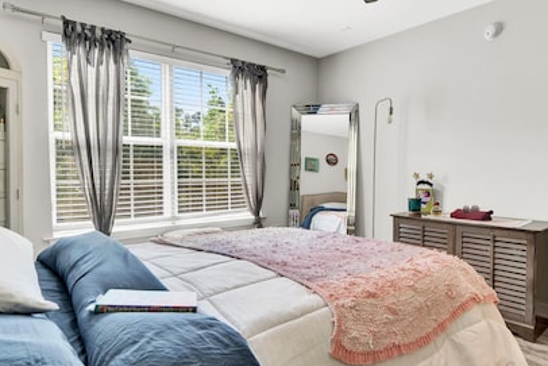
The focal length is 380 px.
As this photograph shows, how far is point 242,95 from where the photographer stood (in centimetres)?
400

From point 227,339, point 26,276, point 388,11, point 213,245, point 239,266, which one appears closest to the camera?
point 227,339

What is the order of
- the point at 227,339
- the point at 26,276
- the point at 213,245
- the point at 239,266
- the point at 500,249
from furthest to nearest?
the point at 500,249 > the point at 213,245 > the point at 239,266 > the point at 26,276 > the point at 227,339

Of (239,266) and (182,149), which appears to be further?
(182,149)

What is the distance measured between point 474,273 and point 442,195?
183 centimetres

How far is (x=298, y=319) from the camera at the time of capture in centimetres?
112

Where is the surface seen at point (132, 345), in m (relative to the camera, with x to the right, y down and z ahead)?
(-0.29, 0.34, 0.85)

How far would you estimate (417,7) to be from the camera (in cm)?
314

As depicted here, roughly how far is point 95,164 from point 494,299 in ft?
9.74

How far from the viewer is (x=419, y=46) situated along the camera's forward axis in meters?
3.55

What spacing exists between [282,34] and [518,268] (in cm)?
314

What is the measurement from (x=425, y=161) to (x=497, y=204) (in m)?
0.80

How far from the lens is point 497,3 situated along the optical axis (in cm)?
290

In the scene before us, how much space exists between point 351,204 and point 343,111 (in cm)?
107

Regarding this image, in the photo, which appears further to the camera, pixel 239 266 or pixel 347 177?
pixel 347 177

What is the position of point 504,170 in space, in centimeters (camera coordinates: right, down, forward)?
(194, -10, 290)

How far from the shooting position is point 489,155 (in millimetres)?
2996

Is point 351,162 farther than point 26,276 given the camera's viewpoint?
Yes

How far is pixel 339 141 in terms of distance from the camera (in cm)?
427

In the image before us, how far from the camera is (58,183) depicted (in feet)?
10.6

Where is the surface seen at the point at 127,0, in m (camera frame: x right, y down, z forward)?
(-1.19, -1.53, 3.37)

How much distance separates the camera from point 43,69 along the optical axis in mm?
3133

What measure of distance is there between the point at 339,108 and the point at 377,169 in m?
0.84
